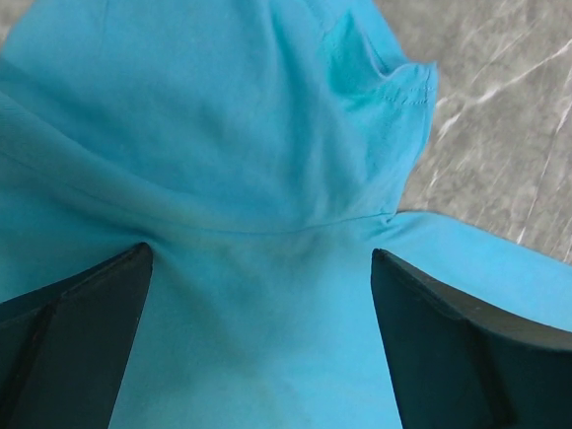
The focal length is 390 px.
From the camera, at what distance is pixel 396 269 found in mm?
120

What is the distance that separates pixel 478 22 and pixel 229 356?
23.3 centimetres

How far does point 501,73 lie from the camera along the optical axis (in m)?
0.250

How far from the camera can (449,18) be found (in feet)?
0.699

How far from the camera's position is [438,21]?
20.9cm

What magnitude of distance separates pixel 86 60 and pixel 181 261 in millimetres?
83

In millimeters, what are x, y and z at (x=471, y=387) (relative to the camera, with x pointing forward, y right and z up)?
(74, 35, -33)

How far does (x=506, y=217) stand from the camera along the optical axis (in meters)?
0.295

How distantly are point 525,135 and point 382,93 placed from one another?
0.507 feet

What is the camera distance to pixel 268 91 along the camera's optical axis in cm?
16.2

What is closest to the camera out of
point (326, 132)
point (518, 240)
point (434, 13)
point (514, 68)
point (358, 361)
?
point (326, 132)

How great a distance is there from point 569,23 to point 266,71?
0.255 m

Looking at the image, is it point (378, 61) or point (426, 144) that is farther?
point (426, 144)

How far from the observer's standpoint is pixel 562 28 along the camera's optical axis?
0.276 meters

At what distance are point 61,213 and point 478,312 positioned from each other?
13.1cm

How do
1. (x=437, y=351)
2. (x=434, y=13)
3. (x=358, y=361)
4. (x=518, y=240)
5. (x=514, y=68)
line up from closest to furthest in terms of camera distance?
(x=437, y=351) < (x=434, y=13) < (x=358, y=361) < (x=514, y=68) < (x=518, y=240)

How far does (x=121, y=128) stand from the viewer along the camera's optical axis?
13.5 cm

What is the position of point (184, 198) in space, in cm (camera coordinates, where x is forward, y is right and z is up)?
(15.2, -4.0, 0.6)

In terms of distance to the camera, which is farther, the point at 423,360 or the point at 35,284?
the point at 35,284

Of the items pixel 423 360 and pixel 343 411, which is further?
pixel 343 411

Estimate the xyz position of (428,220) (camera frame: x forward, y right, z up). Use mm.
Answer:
(244, 89, -4)

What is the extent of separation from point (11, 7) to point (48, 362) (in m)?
0.104

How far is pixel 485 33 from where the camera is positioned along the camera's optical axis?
0.232 m
